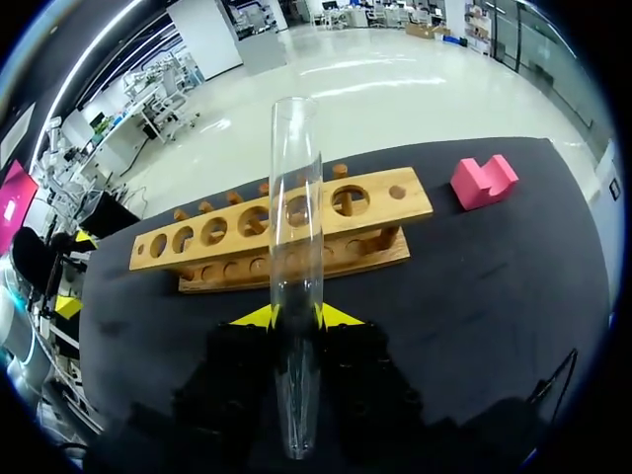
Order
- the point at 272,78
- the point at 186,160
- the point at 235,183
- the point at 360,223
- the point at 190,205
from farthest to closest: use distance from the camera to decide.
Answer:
the point at 272,78 → the point at 186,160 → the point at 235,183 → the point at 190,205 → the point at 360,223

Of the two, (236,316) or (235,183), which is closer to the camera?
(236,316)

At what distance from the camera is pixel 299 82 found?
218.4 cm

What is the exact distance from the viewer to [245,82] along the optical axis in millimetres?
2697

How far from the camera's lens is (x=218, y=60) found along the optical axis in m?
3.080

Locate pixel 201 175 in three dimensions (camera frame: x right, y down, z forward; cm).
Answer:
(-89.6, -48.5, 165.7)

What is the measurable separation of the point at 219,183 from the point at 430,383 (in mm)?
1687

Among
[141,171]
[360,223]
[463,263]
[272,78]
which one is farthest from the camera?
[272,78]

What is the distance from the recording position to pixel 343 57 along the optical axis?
2426 millimetres

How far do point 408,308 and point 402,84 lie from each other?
2.610m

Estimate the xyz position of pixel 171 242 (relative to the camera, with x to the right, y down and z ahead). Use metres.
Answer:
(-0.100, 0.010, 0.136)

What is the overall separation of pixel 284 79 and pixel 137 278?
3.027m

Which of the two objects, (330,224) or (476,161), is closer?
(330,224)

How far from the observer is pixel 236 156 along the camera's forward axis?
1.653m

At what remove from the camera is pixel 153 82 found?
94.48 inches

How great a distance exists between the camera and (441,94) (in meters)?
1.591

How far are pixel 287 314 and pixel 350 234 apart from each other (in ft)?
0.179

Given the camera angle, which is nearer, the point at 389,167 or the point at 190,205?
the point at 389,167

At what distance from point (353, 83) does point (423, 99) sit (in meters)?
0.828

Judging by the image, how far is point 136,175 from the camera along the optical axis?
220.1 cm

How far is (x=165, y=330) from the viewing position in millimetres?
190

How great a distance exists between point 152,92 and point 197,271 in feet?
11.756

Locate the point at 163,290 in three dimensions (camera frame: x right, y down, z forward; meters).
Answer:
(-0.180, 0.079, 0.217)
